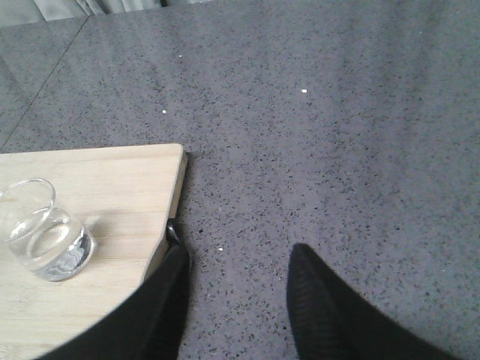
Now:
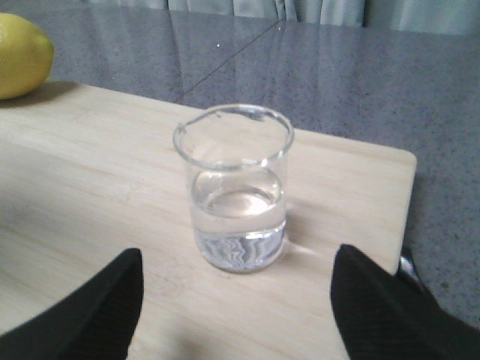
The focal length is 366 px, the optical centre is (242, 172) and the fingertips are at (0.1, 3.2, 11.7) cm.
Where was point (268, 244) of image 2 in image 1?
[77, 254]
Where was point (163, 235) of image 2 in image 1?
[12, 272]
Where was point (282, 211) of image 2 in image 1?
[77, 228]
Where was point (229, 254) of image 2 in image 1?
[55, 271]
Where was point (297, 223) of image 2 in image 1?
[102, 229]
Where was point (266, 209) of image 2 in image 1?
[67, 232]
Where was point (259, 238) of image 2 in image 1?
[69, 255]
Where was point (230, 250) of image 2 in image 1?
[54, 269]
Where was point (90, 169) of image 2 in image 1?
out of view
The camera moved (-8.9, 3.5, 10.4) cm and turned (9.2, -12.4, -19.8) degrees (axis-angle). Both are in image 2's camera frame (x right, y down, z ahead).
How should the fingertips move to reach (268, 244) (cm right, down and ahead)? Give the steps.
Same point in image 1: (77, 254)
Lens distortion: small
With the camera's turn undone = (77, 254) rotated by (-9.2, 12.4, 19.8) degrees = (133, 262)
Shift in x = 133 - 268 = -135 px
Pixels from centre = 133 - 242 = -109 px
Depth = (focal length · move right - pixels from centre · move ahead) / shift = (366 · (-8.9) - (-109) · 10.4) / (-135) = (-3257.4 - (-1133.6)) / (-135) = -2123.8 / (-135) = 15.7 cm
Right of the camera = (x - centre x) · depth / focal length = (268 - 242) · 15.7 / 366 = 1.1 cm
Down from the camera = (y - centre y) · depth / focal length = (244 - 172) · 15.7 / 366 = 3.1 cm
Offset = (right, down, depth) - fingertips = (1.1, 3.1, 15.7) - (0.1, 3.2, 11.7) = (1.0, -0.1, 4.0) cm
Between the fingers? no
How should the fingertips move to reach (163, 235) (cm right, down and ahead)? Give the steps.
Same point in image 1: (12, 272)
Lens distortion: small
With the camera's turn undone = (12, 272) rotated by (-9.2, 12.4, 19.8) degrees = (76, 255)
Shift in x = 76 - 163 = -87 px
Pixels from centre = 76 - 242 = -166 px
Depth = (focal length · move right - pixels from centre · move ahead) / shift = (366 · (-8.9) - (-166) · 10.4) / (-87) = (-3257.4 - (-1726.4)) / (-87) = -1531 / (-87) = 17.6 cm
Right of the camera = (x - centre x) · depth / focal length = (163 - 242) · 17.6 / 366 = -3.8 cm
Down from the camera = (y - centre y) · depth / focal length = (235 - 172) · 17.6 / 366 = 3.0 cm
Offset = (right, down, depth) - fingertips = (-3.8, 3.0, 17.6) - (0.1, 3.2, 11.7) = (-3.9, -0.2, 5.9) cm
Between the fingers? no
